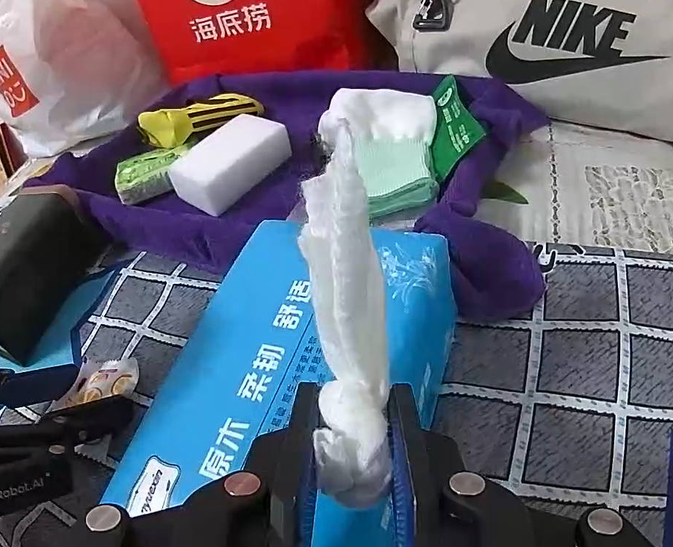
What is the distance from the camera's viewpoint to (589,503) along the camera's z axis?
0.14 m

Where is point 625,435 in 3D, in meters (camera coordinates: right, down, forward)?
(0.119, 0.067, 0.151)

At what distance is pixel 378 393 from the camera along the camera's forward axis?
0.11m

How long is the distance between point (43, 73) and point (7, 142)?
1.697ft

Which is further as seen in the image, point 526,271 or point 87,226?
point 87,226

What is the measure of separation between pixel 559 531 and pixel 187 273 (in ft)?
0.84

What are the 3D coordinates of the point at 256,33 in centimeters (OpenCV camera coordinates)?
(-8.0, -23.3, 39.1)

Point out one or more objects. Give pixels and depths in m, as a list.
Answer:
- white tissue [345, 253]: 0.106 m
- blue tissue pack [228, 400]: 0.140 m

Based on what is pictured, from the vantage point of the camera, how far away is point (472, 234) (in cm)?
20.7

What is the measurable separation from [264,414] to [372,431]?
0.04m

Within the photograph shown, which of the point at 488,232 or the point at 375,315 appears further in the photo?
the point at 488,232

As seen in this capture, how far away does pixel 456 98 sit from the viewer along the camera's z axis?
29.4 cm

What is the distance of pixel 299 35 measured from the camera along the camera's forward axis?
38.0 centimetres

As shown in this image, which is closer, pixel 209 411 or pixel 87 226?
pixel 209 411

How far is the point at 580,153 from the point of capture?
28.6cm

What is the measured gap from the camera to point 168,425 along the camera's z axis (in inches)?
5.50

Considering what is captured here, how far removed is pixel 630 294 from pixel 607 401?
0.06 meters

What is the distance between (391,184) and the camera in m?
0.25
